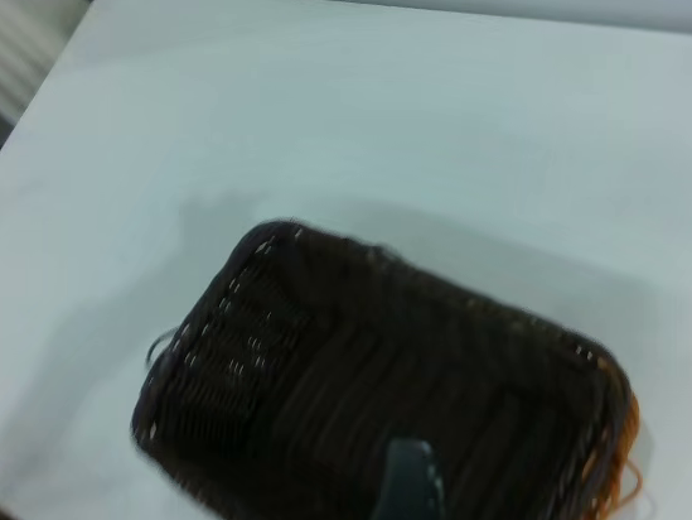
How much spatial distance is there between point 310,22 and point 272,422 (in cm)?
44.1

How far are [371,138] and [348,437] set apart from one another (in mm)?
289

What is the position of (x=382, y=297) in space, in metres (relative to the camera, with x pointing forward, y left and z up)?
(0.559, -0.027, -0.027)

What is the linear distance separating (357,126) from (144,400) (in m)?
0.34

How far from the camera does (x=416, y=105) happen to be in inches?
28.66

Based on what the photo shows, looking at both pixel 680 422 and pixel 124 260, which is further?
pixel 124 260

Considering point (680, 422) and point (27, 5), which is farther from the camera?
point (27, 5)

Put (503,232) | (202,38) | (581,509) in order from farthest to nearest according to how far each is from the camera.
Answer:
(202,38) > (503,232) > (581,509)

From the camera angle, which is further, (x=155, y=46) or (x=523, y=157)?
(x=155, y=46)

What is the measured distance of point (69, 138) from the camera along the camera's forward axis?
0.90 m

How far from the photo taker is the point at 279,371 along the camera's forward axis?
638mm

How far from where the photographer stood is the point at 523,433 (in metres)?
0.55

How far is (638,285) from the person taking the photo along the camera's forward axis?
0.58m

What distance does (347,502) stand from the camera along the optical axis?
57.0 cm

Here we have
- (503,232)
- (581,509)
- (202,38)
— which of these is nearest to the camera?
(581,509)

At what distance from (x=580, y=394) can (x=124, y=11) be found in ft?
2.48

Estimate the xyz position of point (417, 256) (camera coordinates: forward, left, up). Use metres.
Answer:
(0.655, -0.061, 0.003)

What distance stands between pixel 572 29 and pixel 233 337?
1.336 feet

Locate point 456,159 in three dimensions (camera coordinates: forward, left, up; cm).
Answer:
(68.4, -9.8, 8.9)

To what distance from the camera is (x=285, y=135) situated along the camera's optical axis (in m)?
0.77

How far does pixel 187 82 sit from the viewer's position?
0.86 meters

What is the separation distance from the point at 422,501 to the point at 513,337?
39.0cm

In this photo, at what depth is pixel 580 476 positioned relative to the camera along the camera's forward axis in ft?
1.39
